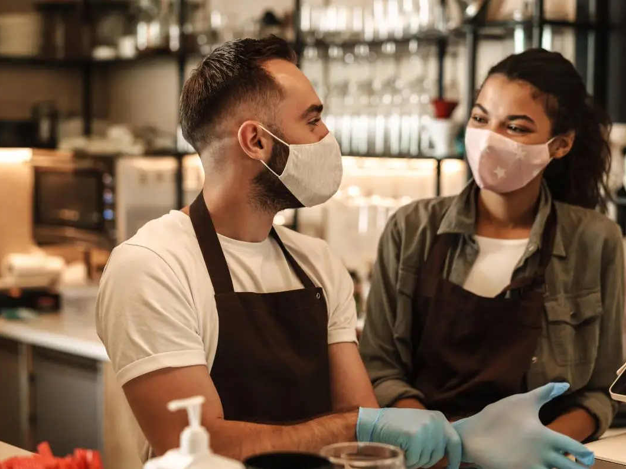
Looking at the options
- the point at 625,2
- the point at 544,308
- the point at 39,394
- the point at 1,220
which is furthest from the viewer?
the point at 1,220

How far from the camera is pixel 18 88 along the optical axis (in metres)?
5.43

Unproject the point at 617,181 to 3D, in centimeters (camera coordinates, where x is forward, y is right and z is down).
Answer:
(342, 107, -19)

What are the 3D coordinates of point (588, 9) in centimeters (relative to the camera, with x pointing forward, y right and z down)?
(363, 103, -84)

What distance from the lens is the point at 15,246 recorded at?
17.5 feet

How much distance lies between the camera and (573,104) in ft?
8.02

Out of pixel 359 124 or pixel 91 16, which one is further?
pixel 91 16

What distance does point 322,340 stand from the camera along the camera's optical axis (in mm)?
2010

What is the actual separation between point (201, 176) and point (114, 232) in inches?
23.1

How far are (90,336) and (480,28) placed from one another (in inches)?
79.8

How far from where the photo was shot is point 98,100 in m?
5.84

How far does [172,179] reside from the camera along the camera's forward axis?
16.3 feet

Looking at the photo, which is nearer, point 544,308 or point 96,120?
point 544,308

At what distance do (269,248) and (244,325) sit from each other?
0.70 feet

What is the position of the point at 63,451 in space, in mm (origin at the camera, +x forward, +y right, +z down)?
(4216, -1072, 931)

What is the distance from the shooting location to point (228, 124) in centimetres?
192

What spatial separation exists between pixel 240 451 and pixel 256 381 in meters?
0.23

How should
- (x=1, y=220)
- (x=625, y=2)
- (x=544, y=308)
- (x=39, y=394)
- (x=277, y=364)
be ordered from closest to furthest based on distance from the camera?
(x=277, y=364) → (x=544, y=308) → (x=625, y=2) → (x=39, y=394) → (x=1, y=220)

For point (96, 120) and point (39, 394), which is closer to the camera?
point (39, 394)

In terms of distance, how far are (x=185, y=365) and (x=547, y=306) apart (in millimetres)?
989

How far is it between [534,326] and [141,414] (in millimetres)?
997

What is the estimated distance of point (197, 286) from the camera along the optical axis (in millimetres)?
1834

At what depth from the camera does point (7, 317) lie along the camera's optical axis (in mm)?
4577
